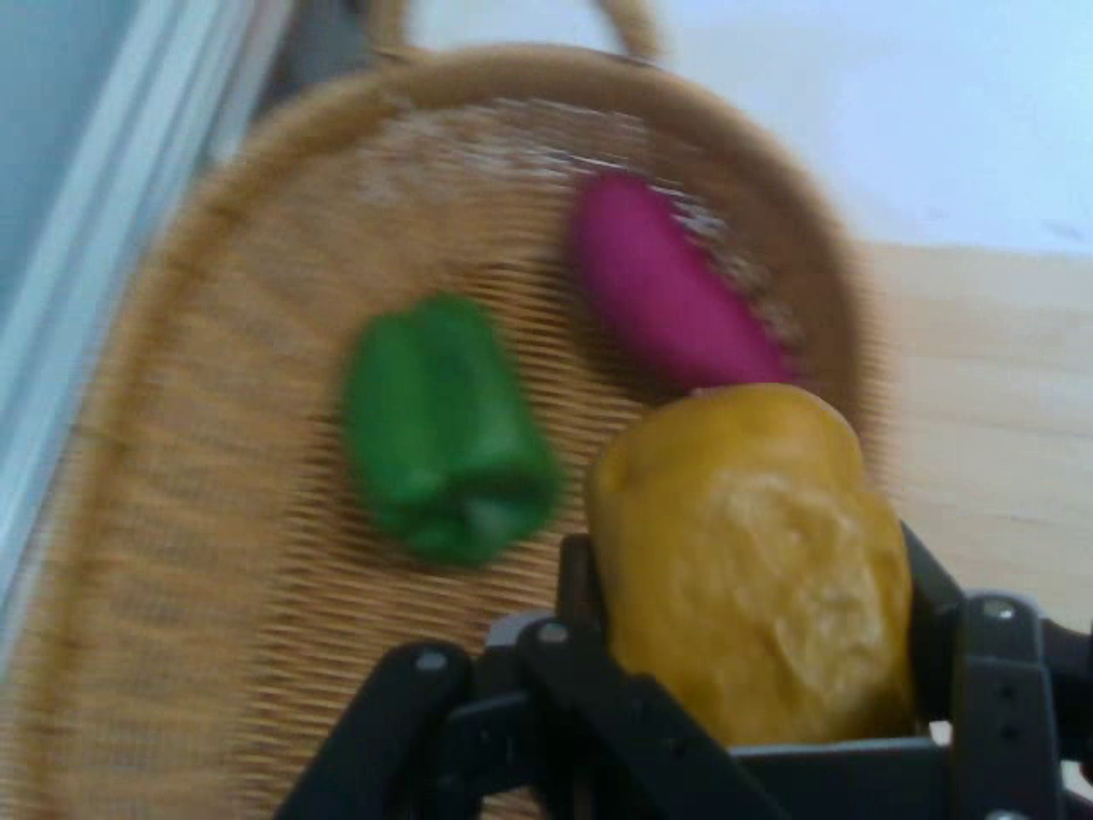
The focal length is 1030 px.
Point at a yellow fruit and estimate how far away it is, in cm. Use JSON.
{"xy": [752, 573], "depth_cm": 14.6}
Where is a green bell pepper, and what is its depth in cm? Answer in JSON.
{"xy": [444, 427], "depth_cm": 32.8}
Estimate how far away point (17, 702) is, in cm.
32.4
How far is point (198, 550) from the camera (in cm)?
37.6
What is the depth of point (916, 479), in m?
0.357
